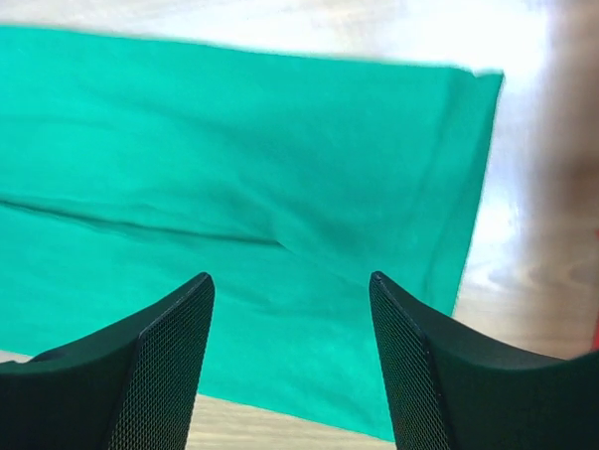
Operator: Depth estimate for the shirt at pixel x=233, y=138, please. I need it in cm. Roughly is fine. Don't use digits.
Robot: twenty-three centimetres
Operator: How far is pixel x=168, y=132 from me, looking through this camera? I need it in cm. Roughly is fine. Don't use digits.
Robot: twenty-three centimetres
Operator: Estimate the camera's range to pixel x=154, y=104. I need it in cm. Roughly is fine. Don't use digits.
Robot: twenty-three centimetres
Operator: How far is it from the shirt at pixel x=233, y=138 over to pixel x=168, y=132? I need it in cm. Roughly is fine. Don't use digits.
Robot: four centimetres
